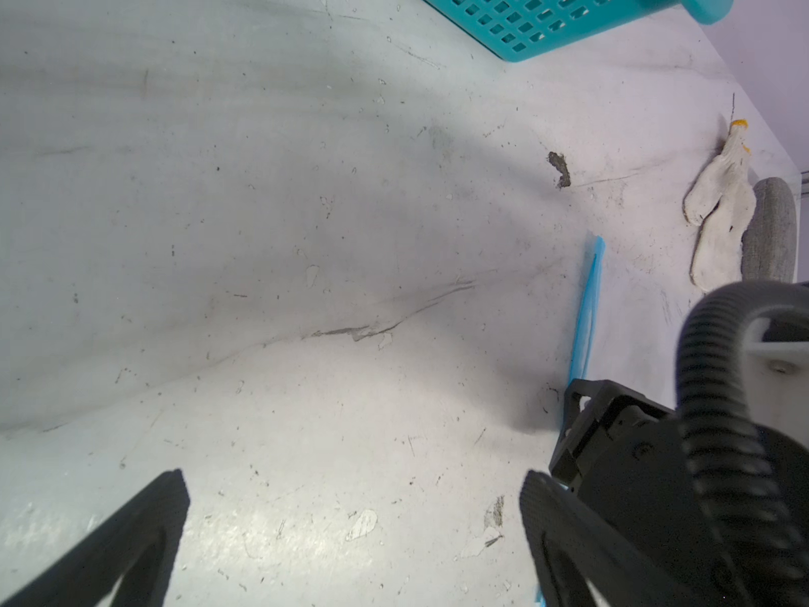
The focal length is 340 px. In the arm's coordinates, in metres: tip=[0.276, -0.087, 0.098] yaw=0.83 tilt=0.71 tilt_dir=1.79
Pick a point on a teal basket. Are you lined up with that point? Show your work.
Teal basket: at (519, 28)
Going straight down, the gripper lands at: (279, 425)
Offset right in the image ≈ 0.136 m
Offset up in the image ≈ 0.219 m
Image right, in the arm's axes = (cos(yaw), sin(yaw)) = (cos(0.83), sin(0.83)) = (0.675, 0.738)
Image up, in the arm's axes = (-sin(yaw), cos(yaw)) = (-0.738, 0.675)
Move = offset right · image right + offset up · image up = 0.136 · (0.675, 0.738) + 0.219 · (-0.738, 0.675) = (-0.070, 0.248) m
New position = tip + move = (0.276, -0.087) + (-0.070, 0.248) = (0.206, 0.161) m
Distance to move = √((-0.070)² + 0.248²) = 0.258 m
Lined up (within 0.02 m)? 0.258 ≥ 0.02, so no
